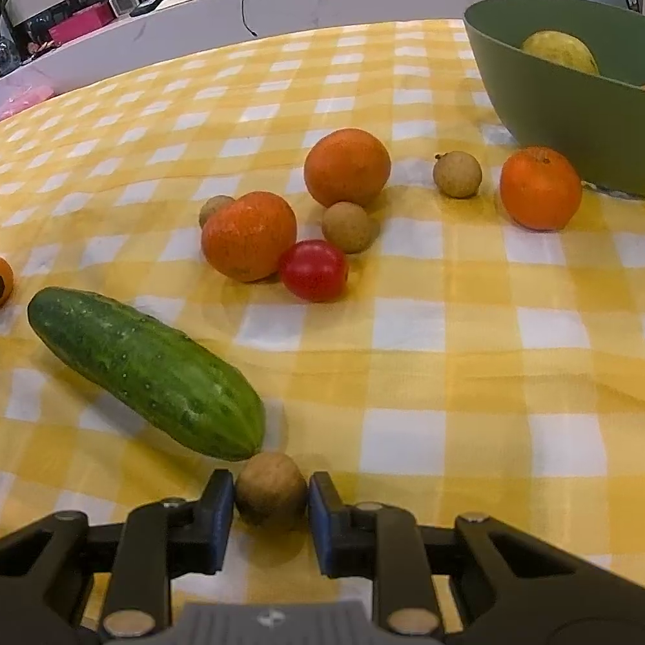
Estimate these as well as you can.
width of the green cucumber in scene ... 36 millimeters.
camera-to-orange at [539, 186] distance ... 189 millimeters.
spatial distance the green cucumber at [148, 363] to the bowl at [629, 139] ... 244 millimeters.
